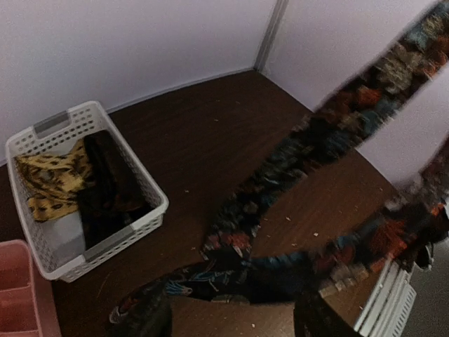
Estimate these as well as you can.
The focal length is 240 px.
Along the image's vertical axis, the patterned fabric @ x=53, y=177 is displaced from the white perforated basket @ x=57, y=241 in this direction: up.
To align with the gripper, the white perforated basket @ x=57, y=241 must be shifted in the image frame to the right.
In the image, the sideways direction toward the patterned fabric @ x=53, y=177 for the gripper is left.
